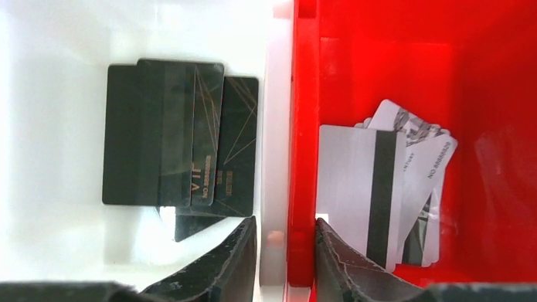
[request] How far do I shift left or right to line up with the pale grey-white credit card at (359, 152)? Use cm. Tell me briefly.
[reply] Probably 4.8 centimeters to the right.
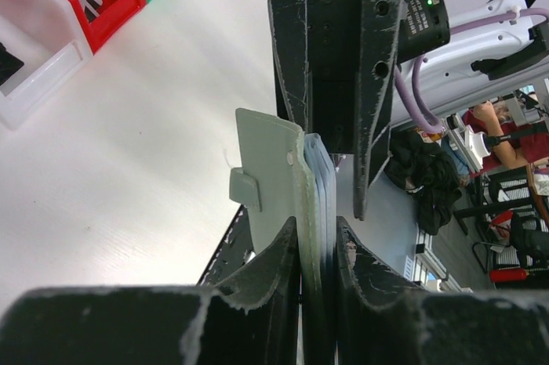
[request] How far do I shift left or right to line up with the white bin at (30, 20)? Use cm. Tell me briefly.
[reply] Probably 29.5 centimeters to the left.
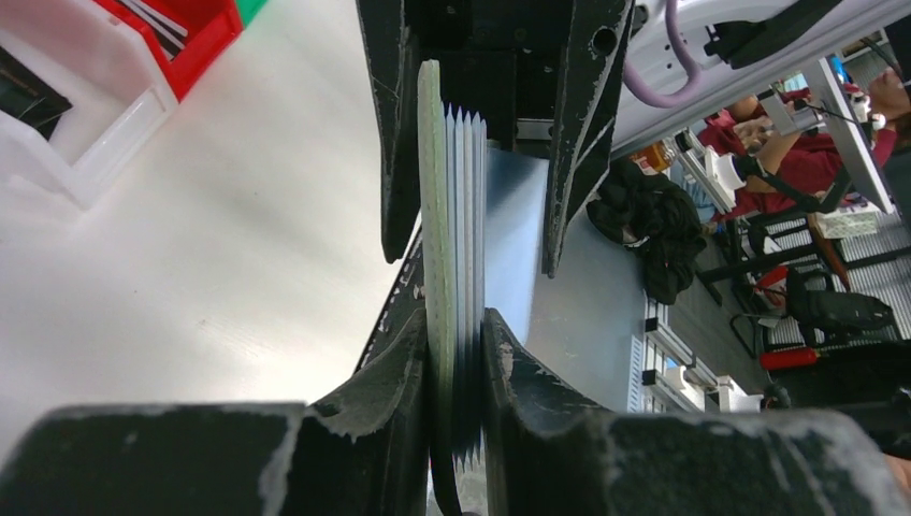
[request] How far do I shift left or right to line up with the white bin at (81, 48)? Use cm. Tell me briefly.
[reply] Probably 29.8 centimeters to the left.
